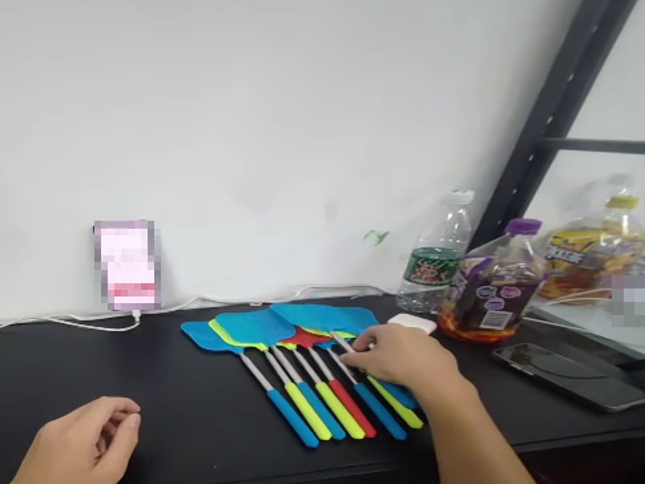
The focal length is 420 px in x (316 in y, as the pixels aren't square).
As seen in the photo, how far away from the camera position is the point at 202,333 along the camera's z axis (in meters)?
0.55

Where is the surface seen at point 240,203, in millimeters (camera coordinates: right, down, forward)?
(-126, -78, 678)

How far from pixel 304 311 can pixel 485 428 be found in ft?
1.10

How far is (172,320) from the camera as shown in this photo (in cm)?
61.4

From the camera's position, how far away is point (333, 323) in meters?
0.62

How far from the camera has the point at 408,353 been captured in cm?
41.5

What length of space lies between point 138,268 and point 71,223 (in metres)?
0.13

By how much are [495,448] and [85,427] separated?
12.59 inches

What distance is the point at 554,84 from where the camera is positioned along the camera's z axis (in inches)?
28.94

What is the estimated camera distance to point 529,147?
764 millimetres

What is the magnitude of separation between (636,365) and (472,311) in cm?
20.8

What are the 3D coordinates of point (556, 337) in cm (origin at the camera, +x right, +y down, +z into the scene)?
(44.7, 26.6, 100.9)

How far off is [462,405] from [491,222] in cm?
51.0

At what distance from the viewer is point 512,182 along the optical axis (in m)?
0.79

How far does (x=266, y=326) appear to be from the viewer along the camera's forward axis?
58.7cm

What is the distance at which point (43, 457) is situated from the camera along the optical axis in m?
0.23

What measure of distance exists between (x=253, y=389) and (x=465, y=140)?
0.56m

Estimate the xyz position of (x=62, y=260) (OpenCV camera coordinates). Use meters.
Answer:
(-0.370, 0.022, 0.553)
